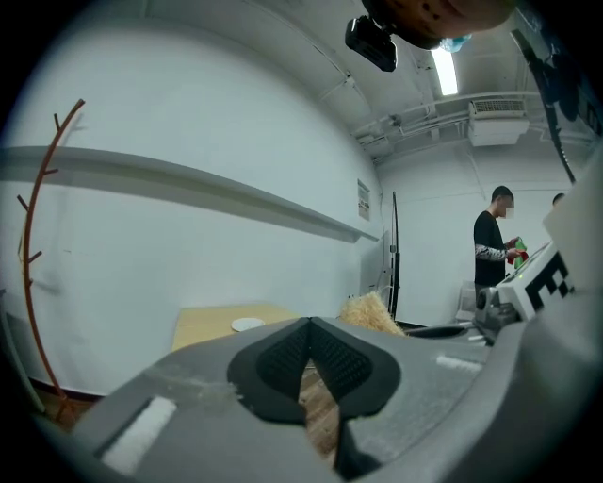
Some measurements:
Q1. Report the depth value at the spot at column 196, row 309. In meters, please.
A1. Maybe 0.606 meters.

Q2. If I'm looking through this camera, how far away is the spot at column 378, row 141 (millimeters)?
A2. 1894 millimeters from the camera.

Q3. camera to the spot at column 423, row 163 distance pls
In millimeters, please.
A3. Depth: 1714 millimeters.

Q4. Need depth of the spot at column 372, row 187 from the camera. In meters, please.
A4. It's 2.123 meters away.

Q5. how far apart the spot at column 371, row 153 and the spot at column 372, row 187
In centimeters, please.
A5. ~71.1 centimeters

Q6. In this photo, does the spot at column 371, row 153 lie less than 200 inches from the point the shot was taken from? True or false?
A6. True

